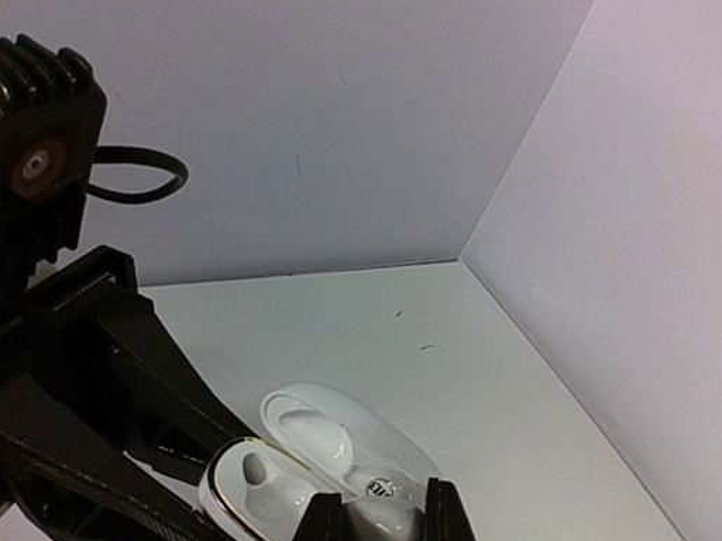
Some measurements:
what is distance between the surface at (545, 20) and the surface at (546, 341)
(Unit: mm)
467 mm.
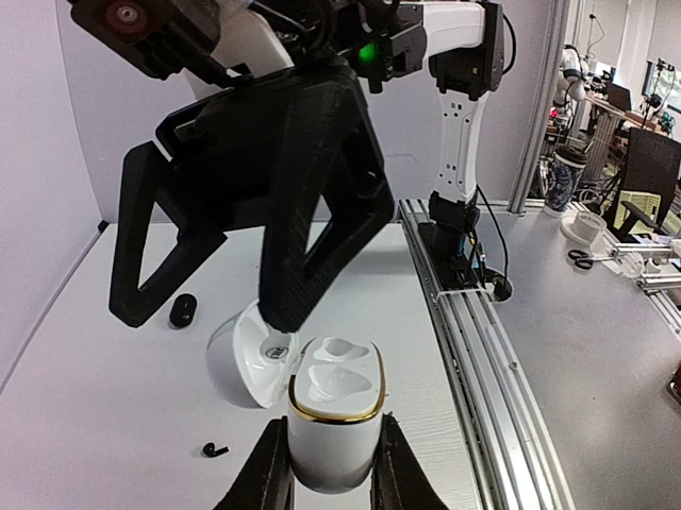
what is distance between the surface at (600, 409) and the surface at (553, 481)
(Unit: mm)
154 mm.
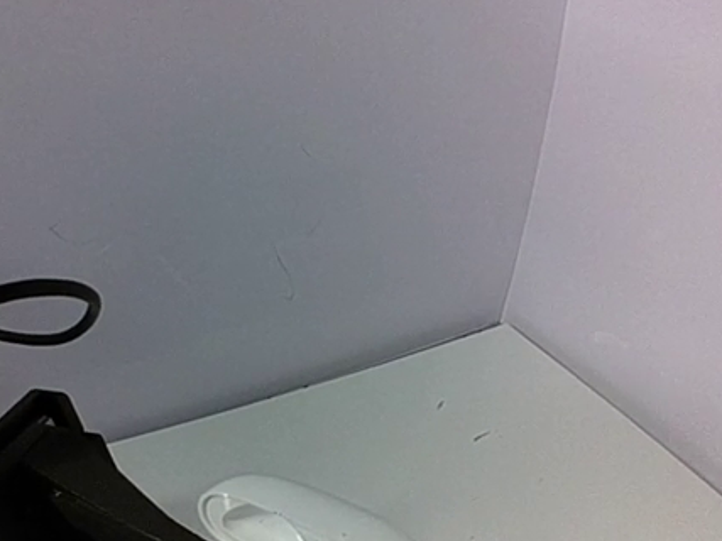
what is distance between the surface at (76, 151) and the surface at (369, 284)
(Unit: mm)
347 mm.
